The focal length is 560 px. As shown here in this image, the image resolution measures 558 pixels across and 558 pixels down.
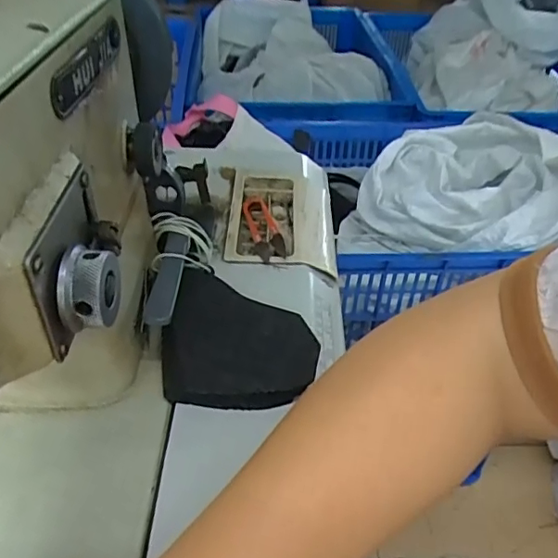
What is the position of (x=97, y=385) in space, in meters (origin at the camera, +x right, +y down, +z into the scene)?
(-0.118, 0.069, 0.361)

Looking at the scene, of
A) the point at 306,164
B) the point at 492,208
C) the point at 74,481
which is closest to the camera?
the point at 74,481

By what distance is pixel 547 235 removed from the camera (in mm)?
722

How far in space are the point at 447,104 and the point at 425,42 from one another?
20.9cm

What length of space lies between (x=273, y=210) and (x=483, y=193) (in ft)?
1.162

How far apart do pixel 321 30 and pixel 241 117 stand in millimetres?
984

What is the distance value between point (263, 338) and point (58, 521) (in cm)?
16.5

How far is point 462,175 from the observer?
2.796 feet

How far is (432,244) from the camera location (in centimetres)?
79.0

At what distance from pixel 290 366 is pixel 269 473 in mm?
126

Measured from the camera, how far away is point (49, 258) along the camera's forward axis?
237 mm

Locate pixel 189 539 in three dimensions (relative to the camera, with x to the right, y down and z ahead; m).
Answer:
(-0.039, 0.115, 0.245)

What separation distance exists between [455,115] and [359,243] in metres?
0.547

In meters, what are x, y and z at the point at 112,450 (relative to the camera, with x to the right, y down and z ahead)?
(-0.103, 0.106, 0.343)

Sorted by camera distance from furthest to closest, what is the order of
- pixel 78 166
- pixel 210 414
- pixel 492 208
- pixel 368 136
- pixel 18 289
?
pixel 368 136 > pixel 492 208 > pixel 210 414 > pixel 78 166 > pixel 18 289

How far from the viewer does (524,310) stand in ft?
0.829

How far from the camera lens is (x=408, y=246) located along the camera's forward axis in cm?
81.2

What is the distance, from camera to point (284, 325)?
0.399 meters

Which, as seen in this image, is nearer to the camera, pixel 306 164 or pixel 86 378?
pixel 86 378

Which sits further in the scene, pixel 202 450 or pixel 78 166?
pixel 202 450

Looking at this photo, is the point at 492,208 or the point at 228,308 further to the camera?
the point at 492,208

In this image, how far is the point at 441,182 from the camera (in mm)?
783

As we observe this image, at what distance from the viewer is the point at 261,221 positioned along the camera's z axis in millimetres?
539
